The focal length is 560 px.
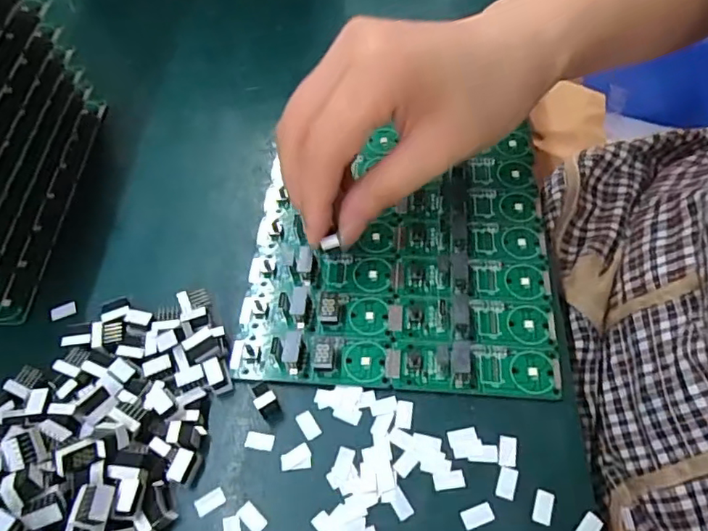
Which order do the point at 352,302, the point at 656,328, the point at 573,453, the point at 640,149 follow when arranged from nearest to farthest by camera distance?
the point at 573,453 < the point at 352,302 < the point at 656,328 < the point at 640,149

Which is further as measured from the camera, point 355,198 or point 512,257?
point 512,257

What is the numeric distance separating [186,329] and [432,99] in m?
0.139

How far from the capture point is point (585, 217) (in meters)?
0.357

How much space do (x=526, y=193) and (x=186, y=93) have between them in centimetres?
21.4

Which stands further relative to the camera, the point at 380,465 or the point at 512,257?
the point at 512,257

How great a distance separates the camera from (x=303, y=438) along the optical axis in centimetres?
22.5

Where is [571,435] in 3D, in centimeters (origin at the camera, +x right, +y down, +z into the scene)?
(8.5, 6.7, 22.0)

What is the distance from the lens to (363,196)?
0.763 feet

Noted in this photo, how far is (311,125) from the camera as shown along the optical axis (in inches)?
8.42

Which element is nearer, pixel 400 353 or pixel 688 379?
pixel 400 353

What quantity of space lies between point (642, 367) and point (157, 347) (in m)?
0.242

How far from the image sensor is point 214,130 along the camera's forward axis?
32.9cm

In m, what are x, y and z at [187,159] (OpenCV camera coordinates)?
(-0.094, -0.060, 0.316)

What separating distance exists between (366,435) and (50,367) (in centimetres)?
13.8

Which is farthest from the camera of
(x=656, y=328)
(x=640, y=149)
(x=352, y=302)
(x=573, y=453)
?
(x=640, y=149)

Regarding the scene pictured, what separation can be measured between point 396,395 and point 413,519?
0.155 ft

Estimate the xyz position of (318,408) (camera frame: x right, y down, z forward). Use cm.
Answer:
(-1.5, 5.9, 23.1)

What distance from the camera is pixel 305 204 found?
0.226 metres

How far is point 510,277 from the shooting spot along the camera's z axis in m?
0.256

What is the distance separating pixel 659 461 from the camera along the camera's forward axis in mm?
280

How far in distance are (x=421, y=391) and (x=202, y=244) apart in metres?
0.129

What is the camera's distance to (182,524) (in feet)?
0.687
